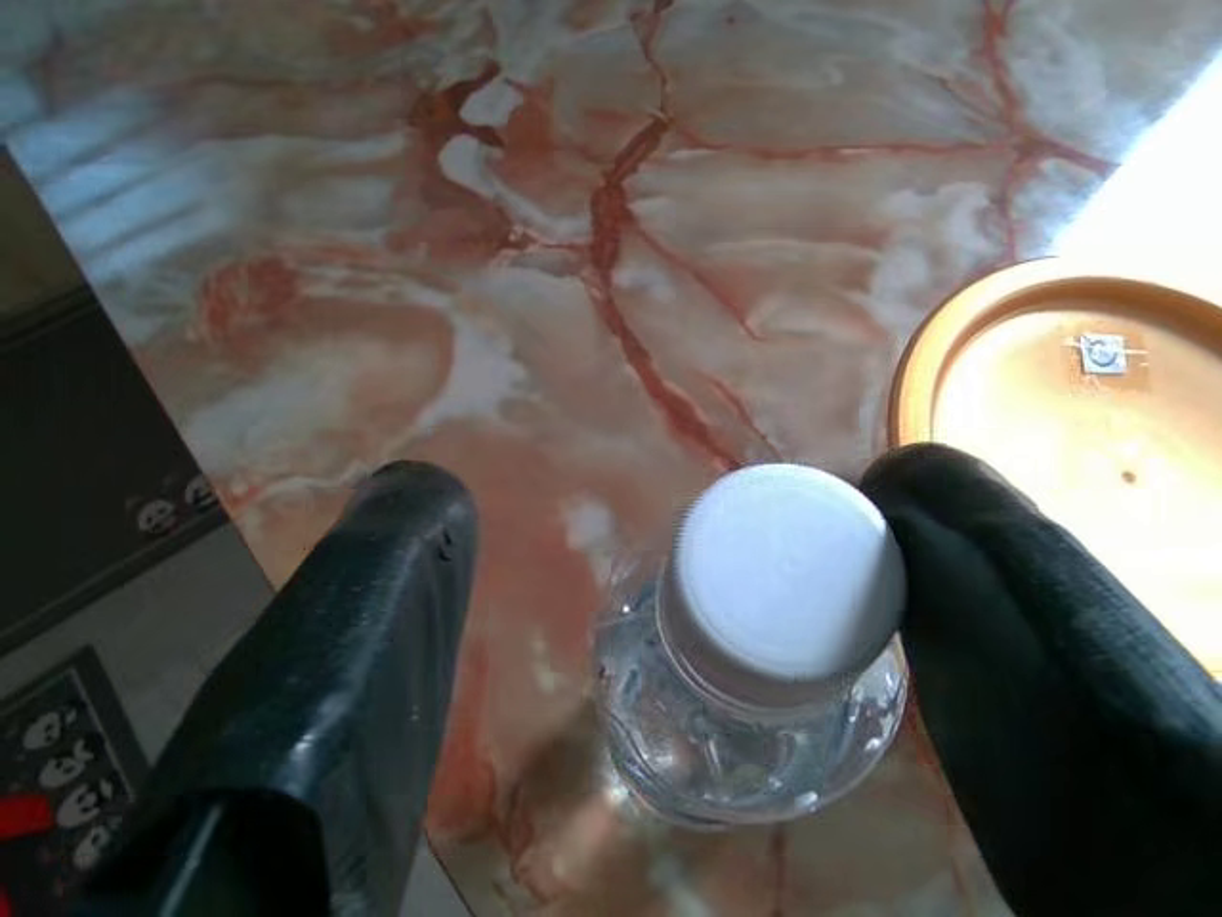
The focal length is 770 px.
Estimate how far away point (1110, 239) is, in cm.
28.9
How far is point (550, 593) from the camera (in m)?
0.22
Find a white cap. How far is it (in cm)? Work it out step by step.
Location: (783, 600)
Opposite edges: (756, 705), (815, 469)
Apparent span = √((815 − 756)² + (705 − 469)²) = 243 px
True span ≈ 2.9 cm
Distance from the camera = focal length × true span / apparent span = 770 × 2.9 / 243 = 9.2 cm
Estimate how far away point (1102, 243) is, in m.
0.29
